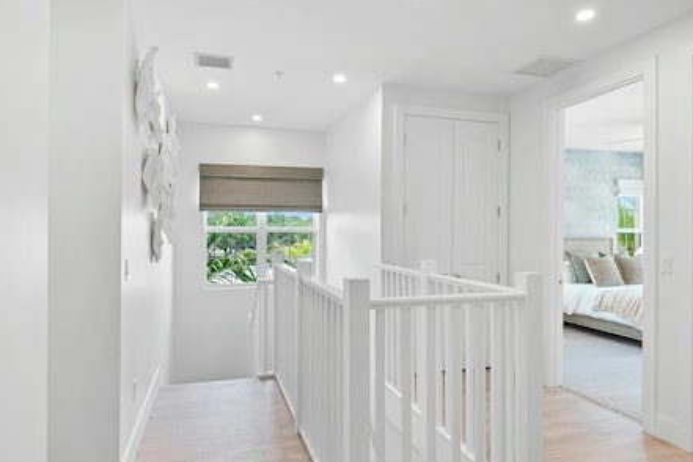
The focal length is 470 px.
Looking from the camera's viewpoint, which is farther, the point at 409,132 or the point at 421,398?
the point at 409,132

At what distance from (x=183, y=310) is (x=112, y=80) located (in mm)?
3652

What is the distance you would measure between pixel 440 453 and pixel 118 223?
198cm

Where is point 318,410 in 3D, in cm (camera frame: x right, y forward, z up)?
(-14, 237, -90)

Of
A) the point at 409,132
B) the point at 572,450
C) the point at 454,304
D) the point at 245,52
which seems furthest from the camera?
the point at 409,132

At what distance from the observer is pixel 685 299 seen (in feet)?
8.75

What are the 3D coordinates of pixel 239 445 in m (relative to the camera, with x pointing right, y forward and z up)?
(-0.60, 2.65, -1.20)

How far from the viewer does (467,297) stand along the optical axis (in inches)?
78.9

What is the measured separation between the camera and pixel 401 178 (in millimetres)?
3866

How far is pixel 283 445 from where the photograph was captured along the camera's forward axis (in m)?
2.64

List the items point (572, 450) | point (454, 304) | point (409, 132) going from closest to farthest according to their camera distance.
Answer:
point (454, 304), point (572, 450), point (409, 132)

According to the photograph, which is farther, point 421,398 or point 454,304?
point 421,398

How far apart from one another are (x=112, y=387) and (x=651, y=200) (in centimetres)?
315

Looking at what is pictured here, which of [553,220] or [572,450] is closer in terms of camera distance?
[572,450]

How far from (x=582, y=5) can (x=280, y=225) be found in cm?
407

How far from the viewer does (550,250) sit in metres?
3.70

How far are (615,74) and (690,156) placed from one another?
0.81 metres

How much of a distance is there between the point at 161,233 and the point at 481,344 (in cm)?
234

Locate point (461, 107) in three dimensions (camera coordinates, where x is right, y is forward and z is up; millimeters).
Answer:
(993, 4082, 1068)

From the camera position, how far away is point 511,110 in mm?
4163

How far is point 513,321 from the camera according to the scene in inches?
82.0

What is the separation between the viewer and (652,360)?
2844 mm

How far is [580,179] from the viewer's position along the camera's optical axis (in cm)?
705
